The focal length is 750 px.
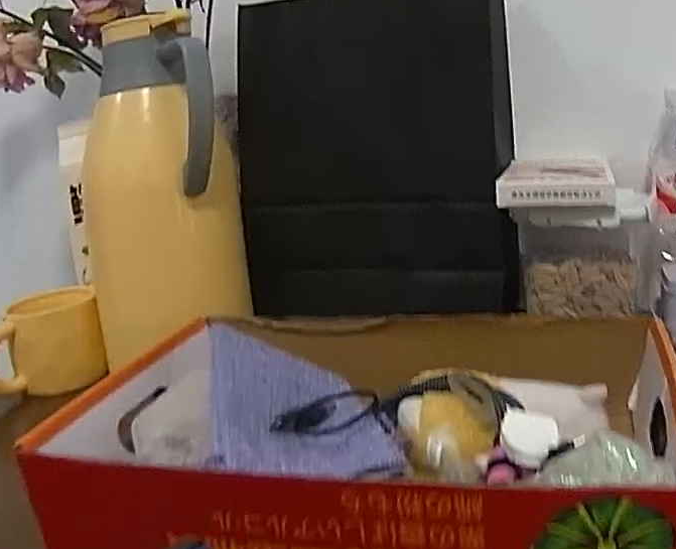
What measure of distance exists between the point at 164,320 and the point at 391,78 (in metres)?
0.288

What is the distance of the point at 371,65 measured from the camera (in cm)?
66.3

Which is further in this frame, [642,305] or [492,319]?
[642,305]

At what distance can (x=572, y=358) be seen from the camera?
482mm

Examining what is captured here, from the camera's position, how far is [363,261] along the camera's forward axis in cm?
69.8

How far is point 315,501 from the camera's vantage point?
0.990 ft

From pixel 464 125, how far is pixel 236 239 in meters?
0.219

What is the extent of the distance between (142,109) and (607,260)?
1.344 ft

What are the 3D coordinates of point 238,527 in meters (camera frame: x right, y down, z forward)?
(-0.047, 0.110, 0.318)

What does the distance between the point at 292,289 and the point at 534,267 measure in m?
0.235

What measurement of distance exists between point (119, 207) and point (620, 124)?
0.474 meters

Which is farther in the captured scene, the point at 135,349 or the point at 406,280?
the point at 406,280

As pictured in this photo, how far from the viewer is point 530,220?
0.610m

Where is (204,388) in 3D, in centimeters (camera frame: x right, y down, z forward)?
(-7.8, 6.4, 42.5)

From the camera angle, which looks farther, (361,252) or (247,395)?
(361,252)

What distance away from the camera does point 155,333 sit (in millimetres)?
618

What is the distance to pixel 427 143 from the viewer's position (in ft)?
2.145

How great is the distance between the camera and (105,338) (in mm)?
650

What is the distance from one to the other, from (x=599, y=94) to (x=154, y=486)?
1.880ft

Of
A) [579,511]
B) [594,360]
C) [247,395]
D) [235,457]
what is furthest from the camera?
[594,360]

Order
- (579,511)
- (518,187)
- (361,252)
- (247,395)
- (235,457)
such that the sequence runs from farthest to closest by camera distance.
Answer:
1. (361,252)
2. (518,187)
3. (247,395)
4. (235,457)
5. (579,511)

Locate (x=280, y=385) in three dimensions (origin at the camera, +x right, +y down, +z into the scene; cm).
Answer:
(-3.3, 6.1, 41.6)

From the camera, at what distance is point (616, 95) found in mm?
691
